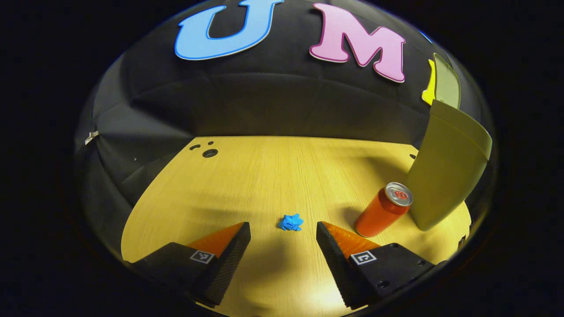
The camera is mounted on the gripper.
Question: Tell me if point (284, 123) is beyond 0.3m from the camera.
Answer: Yes.

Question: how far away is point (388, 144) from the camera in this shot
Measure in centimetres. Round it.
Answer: Depth: 55cm.

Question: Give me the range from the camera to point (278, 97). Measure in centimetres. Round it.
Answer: 38cm or so.

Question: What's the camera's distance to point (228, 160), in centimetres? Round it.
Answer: Roughly 39cm from the viewpoint.

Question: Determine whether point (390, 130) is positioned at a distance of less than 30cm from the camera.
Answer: No.

